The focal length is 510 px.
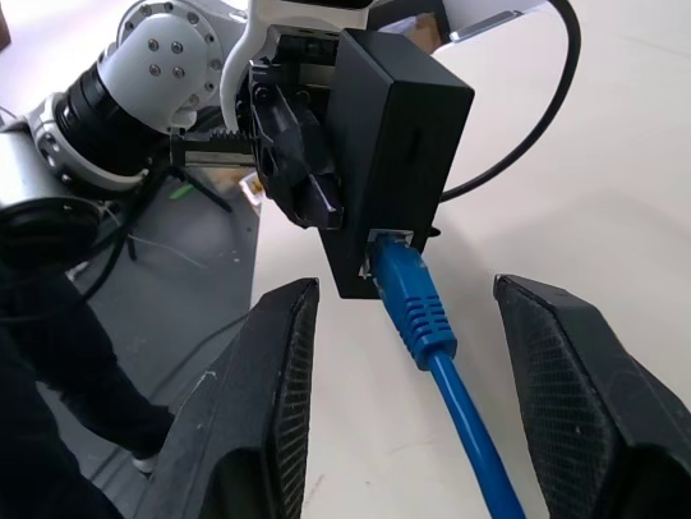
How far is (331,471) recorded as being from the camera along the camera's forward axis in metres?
0.231

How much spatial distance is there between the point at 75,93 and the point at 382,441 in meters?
0.241

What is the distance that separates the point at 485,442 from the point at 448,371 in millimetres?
18

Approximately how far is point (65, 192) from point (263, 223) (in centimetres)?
18.1

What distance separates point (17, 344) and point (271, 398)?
935mm

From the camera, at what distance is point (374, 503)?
8.37 inches

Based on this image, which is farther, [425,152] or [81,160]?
[81,160]

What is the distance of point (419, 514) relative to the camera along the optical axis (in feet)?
0.661

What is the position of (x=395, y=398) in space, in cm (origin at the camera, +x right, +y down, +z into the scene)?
(2.5, 6.8, 24.9)

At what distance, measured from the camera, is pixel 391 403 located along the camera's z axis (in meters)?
0.248

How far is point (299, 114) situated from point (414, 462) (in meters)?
0.153

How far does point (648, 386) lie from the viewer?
0.063 meters

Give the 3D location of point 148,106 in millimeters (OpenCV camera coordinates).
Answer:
(-105, -82, 270)

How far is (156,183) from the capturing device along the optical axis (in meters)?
0.312

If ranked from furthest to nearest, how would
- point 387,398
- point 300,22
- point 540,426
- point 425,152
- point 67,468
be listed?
point 67,468 → point 387,398 → point 300,22 → point 425,152 → point 540,426

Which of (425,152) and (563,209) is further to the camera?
(563,209)

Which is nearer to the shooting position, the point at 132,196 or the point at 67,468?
the point at 132,196

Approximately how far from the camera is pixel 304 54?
186mm

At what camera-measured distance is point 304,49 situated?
0.185m

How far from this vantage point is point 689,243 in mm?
252

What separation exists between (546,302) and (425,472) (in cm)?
15.7

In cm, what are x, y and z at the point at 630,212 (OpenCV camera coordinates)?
(16.3, -2.7, 28.4)

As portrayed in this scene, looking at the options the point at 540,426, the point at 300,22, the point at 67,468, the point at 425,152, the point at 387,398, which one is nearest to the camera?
the point at 540,426
